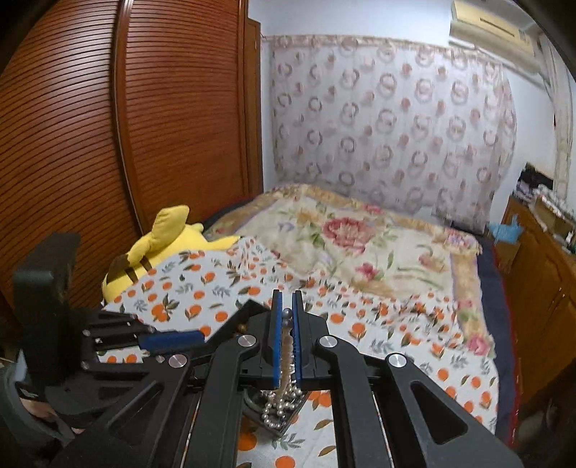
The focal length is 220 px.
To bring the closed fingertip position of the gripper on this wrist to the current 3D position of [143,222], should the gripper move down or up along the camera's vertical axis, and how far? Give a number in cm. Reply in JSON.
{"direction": "up", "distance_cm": 12.1}

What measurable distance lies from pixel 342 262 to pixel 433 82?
1678 mm

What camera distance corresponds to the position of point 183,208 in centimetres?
60.5

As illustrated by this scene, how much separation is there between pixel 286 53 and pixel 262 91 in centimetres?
47.8

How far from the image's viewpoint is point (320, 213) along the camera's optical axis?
1.212 metres

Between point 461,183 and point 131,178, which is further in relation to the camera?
point 461,183

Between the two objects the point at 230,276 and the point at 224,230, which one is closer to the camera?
the point at 230,276

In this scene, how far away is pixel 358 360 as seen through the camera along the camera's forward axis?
0.220 ft

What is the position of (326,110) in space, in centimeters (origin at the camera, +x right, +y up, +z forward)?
(35.6, 117.7, 170.2)

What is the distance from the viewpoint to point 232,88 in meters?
0.948

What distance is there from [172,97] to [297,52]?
4.972 ft

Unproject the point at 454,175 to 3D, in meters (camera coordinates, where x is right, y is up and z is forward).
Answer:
(1.413, 0.570, 1.414)

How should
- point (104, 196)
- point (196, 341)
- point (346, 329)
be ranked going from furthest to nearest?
point (104, 196) → point (346, 329) → point (196, 341)

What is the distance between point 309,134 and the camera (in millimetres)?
1899

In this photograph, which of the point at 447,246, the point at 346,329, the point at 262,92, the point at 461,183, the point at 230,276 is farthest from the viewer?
the point at 262,92

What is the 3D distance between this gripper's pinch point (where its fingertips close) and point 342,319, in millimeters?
225

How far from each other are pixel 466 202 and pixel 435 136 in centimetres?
63.3

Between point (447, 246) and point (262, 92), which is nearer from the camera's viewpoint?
point (447, 246)

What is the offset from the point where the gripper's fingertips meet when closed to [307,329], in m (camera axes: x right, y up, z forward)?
(0.007, 0.001, -0.042)

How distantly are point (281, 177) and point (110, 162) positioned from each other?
1837 millimetres

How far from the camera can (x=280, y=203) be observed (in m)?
1.206

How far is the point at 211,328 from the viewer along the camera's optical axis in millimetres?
306

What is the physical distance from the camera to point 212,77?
80.6cm

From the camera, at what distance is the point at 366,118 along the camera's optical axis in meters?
1.585

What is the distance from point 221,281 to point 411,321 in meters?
0.512

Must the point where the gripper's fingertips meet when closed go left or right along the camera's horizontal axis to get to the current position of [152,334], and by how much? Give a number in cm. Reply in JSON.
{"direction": "left", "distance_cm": 11.5}

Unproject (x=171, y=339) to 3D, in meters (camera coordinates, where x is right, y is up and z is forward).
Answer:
(-0.096, -0.081, 0.155)
